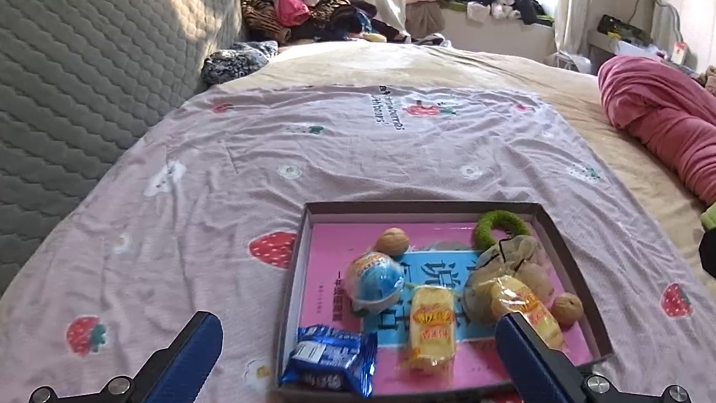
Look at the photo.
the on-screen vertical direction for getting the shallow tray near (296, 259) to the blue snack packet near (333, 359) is down
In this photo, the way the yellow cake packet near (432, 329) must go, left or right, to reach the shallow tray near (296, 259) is left.
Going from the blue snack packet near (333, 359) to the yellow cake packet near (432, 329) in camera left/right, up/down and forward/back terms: 0.08 meters right, 0.01 meters up and 0.03 meters forward.
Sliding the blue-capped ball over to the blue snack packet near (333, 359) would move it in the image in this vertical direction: down.
